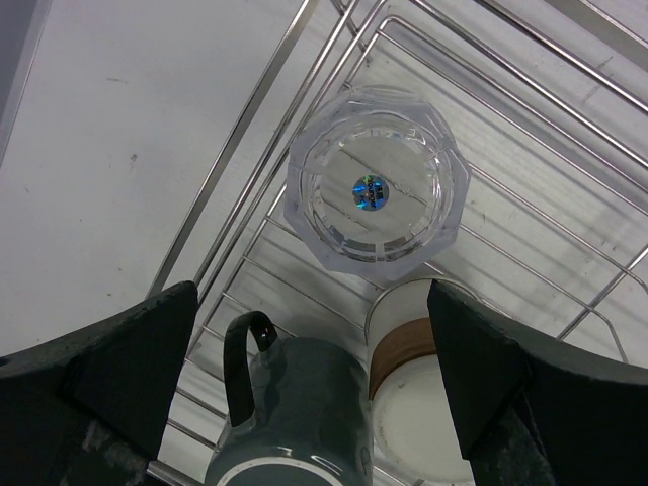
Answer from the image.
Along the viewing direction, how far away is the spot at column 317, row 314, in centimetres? Approx. 28.5 centimetres.
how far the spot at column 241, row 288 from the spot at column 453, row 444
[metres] Approx. 0.173 metres.
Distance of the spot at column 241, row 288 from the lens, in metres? Approx. 0.286 metres.
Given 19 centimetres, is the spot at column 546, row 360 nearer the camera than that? Yes.
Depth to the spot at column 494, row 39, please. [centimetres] Approx. 22.2 centimetres.
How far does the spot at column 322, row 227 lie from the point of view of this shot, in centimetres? Approx. 15.0 centimetres.
